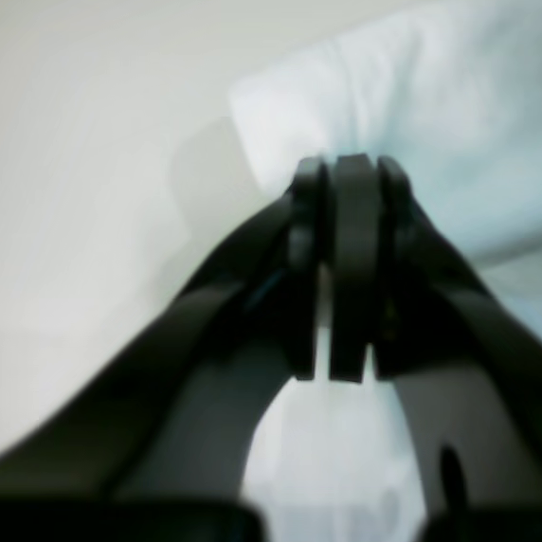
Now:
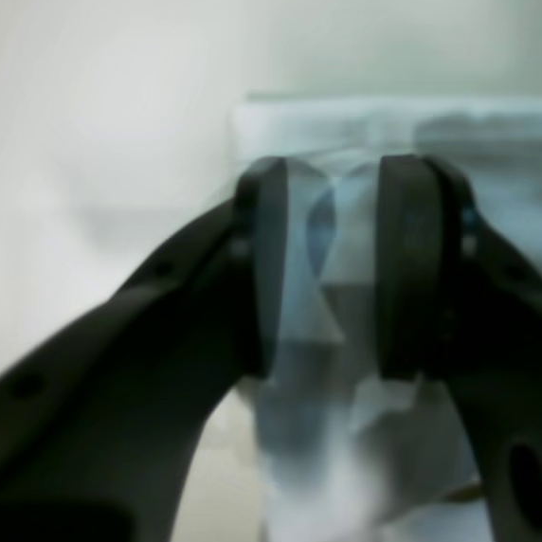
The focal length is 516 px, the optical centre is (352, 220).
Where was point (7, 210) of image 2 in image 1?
[64, 320]
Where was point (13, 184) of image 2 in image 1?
[77, 300]
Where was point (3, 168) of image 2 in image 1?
[74, 286]
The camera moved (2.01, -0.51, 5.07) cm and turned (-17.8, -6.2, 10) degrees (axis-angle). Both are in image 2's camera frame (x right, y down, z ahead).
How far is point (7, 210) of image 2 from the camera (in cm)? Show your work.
Match in image 1: (64, 320)
Lens distortion: small
Corrected for the turn = (64, 320) rotated by (17.8, 6.2, -10) degrees = (145, 198)
Disparity in x = 145 - 7 = 138 px
Pixels from centre = 145 - 352 = -207 px
Depth = (focal length * move right - pixels from centre * move ahead) / disparity = (516 * 2.01 - (-207) * 5.07) / 138 = (1037.16 - (-1049.49)) / 138 = 2086.65 / 138 = 15.1 cm
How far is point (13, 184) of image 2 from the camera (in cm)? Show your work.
Match in image 1: (77, 300)
Lens distortion: small
Corrected for the turn = (77, 300) rotated by (17.8, 6.2, -10) degrees = (151, 178)
Disparity in x = 151 - 13 = 138 px
Pixels from centre = 151 - 352 = -201 px
Depth = (focal length * move right - pixels from centre * move ahead) / disparity = (516 * 2.01 - (-201) * 5.07) / 138 = (1037.16 - (-1019.07)) / 138 = 2056.23 / 138 = 14.9 cm
